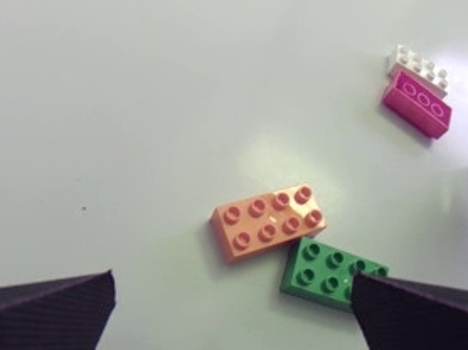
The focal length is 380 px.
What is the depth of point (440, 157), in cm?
30.5
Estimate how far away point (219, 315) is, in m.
0.211
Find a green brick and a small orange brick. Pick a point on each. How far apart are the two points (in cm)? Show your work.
Green brick: at (324, 268), depth ≈ 21.5 cm
Small orange brick: at (256, 222), depth ≈ 22.0 cm
Offset across the image ≈ 4.8 cm
Depth offset = 22.0 - 21.5 = 0.5 cm
Distance = √(offset across the image² + depth offset²) = √(4.8² + 0.5²) = 4.8 cm
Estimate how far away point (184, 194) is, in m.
0.239
